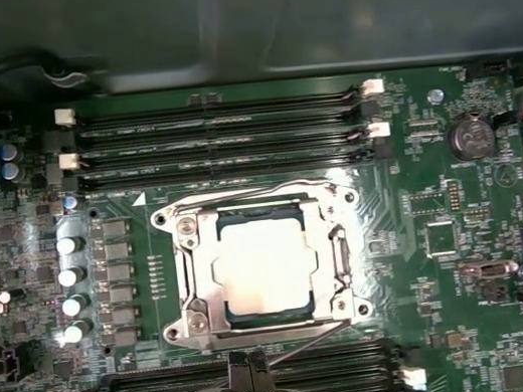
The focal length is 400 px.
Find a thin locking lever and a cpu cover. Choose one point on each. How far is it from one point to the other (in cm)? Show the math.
Thin locking lever: pixel (306, 343), depth ~ 19.3 cm
Cpu cover: pixel (201, 277), depth ~ 18.7 cm
Difference in the image plane ~ 6.0 cm
Depth difference = 19.3 - 18.7 = 0.6 cm
Straight-line distance = sqrt(difference in the image plane**2 + depth difference**2) = sqrt(6.0**2 + 0.6**2) = 6.0 cm
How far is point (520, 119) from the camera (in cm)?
19.2
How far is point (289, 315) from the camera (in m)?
0.190
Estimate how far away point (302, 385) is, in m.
0.190
